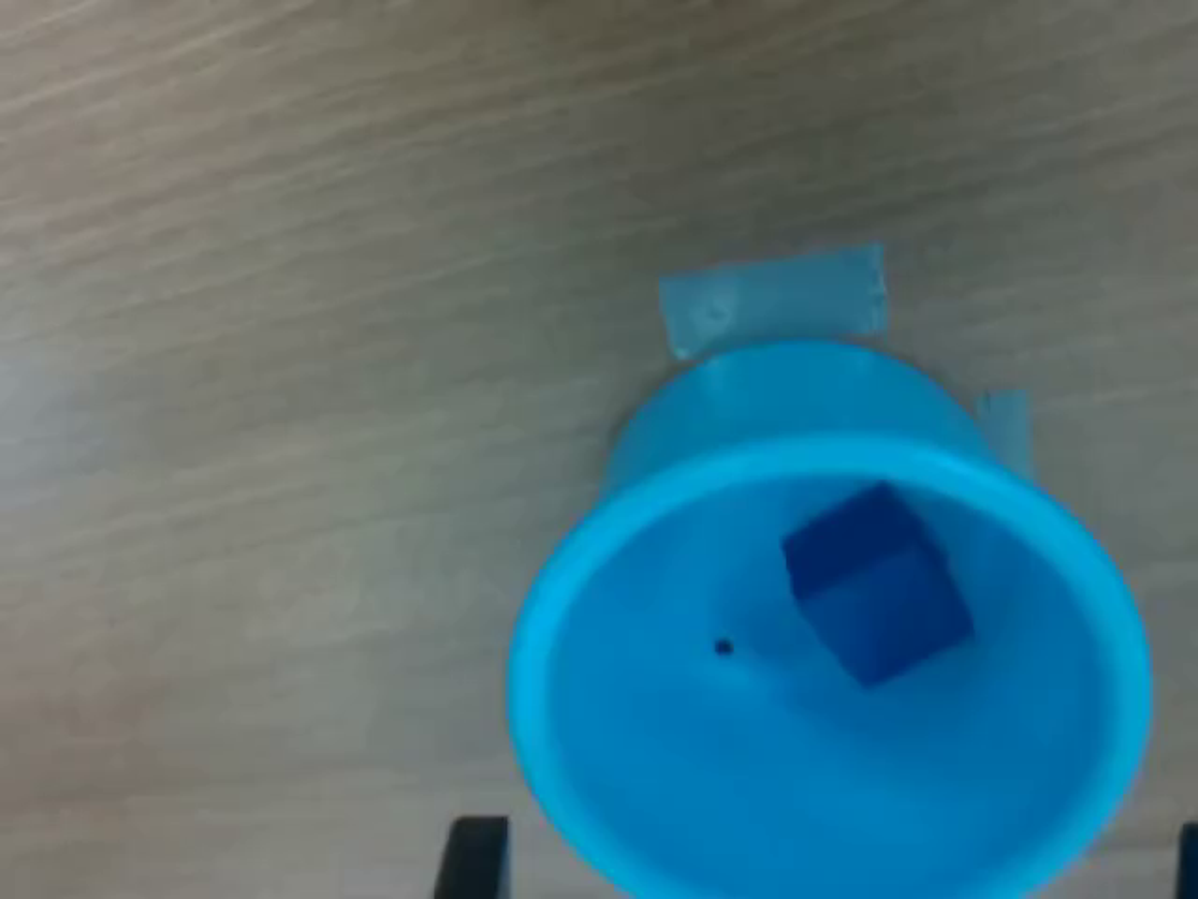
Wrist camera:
**Set the gripper width for the dark blue cube: how wide is it, in cm? Number only.**
3.0

